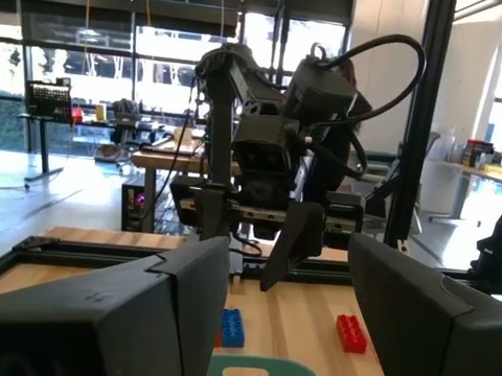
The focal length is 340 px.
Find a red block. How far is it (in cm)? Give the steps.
Location: (350, 333)
Opposite edges: (344, 315), (357, 352)
Span in pixels = sqrt((357 - 344)^2 + (352 - 315)^2) = 39 px
Physical span ≈ 5.9 cm
Distance from the camera = focal length * physical span / span in pixels = 340 * 5.9 / 39 = 51.4 cm
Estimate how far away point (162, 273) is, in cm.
6.7
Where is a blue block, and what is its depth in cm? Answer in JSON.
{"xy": [231, 319], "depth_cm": 51.4}
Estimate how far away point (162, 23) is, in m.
4.060
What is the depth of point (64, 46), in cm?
399.5
